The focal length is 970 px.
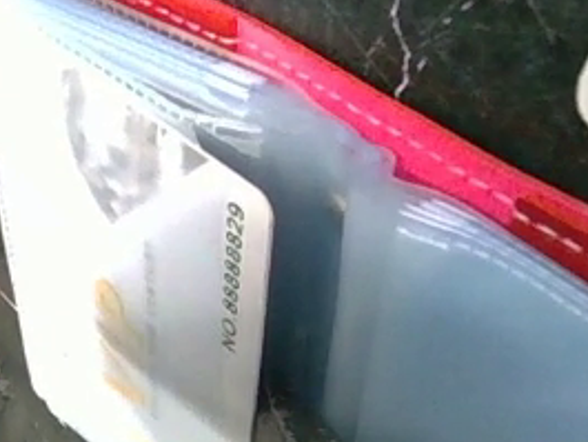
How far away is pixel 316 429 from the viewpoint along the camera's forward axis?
0.386 ft

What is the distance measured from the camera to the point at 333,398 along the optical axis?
125mm

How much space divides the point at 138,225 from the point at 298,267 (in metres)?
0.03

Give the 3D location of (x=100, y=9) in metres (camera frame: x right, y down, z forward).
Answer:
(-0.028, -0.030, 0.136)

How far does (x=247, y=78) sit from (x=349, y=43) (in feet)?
0.05

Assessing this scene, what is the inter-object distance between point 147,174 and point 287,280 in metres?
0.02

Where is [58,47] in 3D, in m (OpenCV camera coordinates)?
(-0.032, -0.024, 0.130)

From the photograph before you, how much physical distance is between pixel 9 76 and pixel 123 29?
0.95 inches

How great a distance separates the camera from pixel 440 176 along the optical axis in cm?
10.6

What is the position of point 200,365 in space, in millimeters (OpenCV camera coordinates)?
(-14, 21, 138)

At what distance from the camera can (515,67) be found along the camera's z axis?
3.83 inches

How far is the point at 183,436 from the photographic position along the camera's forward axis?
0.15m

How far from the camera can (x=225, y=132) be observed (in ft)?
0.38

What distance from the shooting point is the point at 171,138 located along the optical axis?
11.9 cm

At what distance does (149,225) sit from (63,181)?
0.068 ft

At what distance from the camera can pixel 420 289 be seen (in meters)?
0.11

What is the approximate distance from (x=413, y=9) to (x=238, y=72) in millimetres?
26

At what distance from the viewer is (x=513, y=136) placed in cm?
10.1
